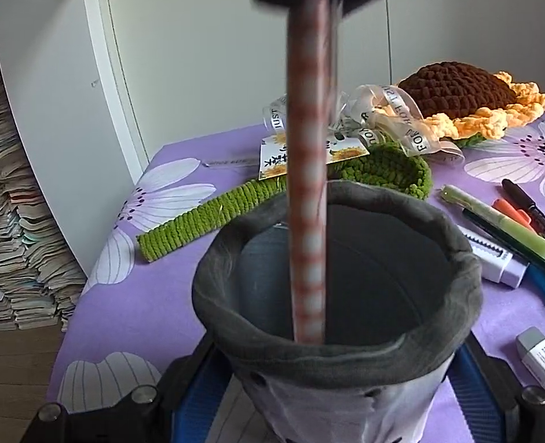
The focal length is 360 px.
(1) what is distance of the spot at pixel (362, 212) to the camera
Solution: It's roughly 105 mm from the lens.
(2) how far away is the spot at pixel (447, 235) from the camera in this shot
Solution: I'd estimate 85 mm.
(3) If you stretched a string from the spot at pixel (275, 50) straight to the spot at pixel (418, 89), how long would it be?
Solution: Approximately 381 mm.
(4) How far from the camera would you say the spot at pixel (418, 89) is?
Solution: 308 mm from the camera.
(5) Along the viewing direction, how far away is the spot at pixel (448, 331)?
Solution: Roughly 60 mm.
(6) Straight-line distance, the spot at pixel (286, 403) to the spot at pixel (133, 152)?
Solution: Close to 693 mm.
